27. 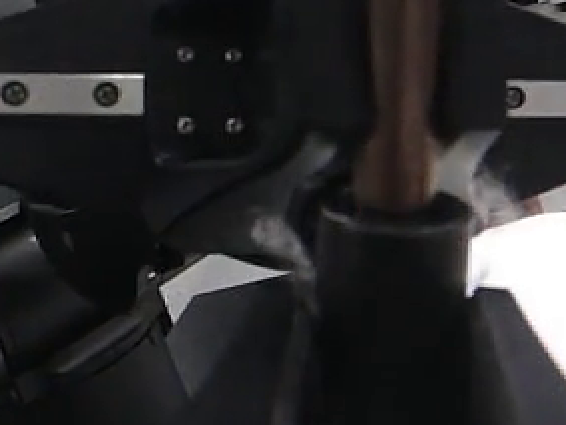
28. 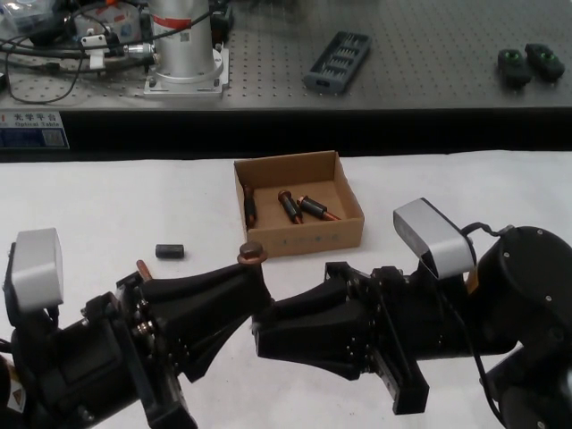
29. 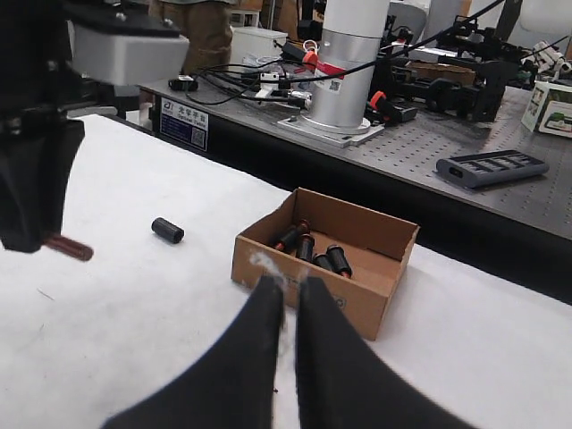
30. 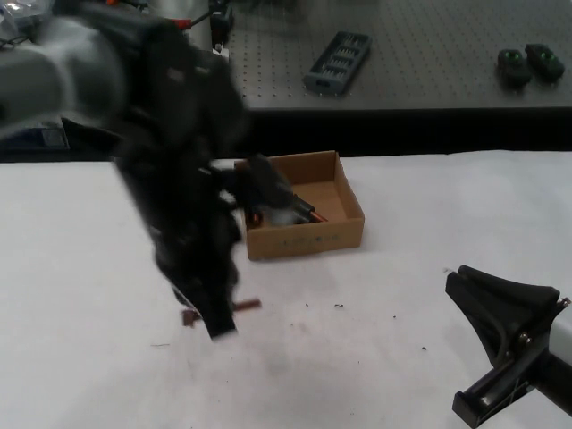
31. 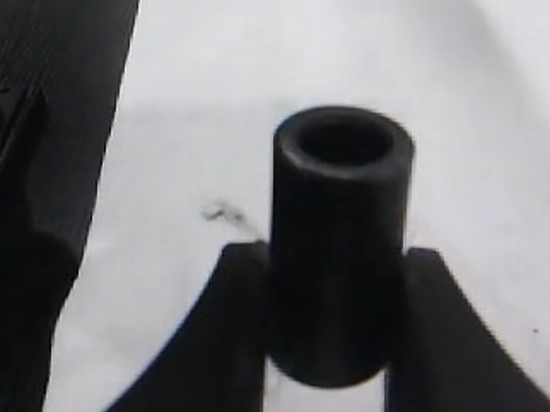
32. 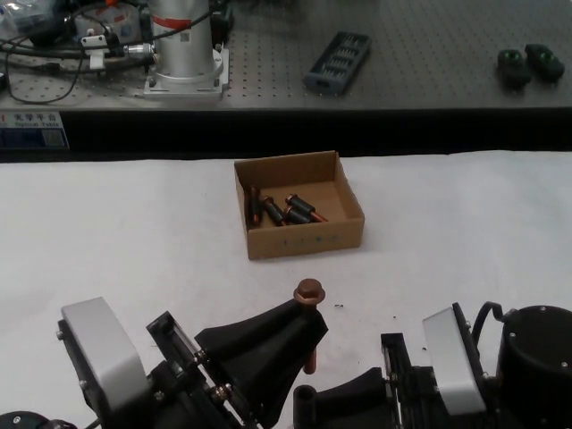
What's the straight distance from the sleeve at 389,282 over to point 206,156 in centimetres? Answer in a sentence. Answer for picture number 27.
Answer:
The direct distance between the sleeve at 389,282 and point 206,156 works out to 6.6 cm.
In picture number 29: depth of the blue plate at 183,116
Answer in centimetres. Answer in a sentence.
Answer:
Seen from the camera, the blue plate at 183,116 lies at a depth of 78.6 cm.
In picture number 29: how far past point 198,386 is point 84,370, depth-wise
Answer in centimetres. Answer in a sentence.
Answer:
The additional distance from the camera to point 84,370, beyond point 198,386, is 24.4 cm.
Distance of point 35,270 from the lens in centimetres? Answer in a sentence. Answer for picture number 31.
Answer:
Point 35,270 appears at a camera distance of 34.3 cm.
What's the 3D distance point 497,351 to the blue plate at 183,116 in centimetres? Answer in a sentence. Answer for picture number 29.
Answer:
The direct distance between point 497,351 and the blue plate at 183,116 works out to 61.6 cm.
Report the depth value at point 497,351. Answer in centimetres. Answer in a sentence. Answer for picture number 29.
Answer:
The distance from the camera to point 497,351 is 38.9 cm.
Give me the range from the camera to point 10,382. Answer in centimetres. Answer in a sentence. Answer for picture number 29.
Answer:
Along the camera's viewing axis, point 10,382 is 29.4 cm out.
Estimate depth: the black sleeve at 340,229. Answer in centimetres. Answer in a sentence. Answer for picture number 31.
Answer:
The depth of the black sleeve at 340,229 is 10.2 cm.
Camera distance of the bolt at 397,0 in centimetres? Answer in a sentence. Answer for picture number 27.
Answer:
The camera is separated from the bolt at 397,0 by 9.6 cm.
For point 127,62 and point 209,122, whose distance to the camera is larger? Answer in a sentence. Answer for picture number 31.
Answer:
When point 127,62 and point 209,122 are compared by camera distance, the farther is point 127,62.
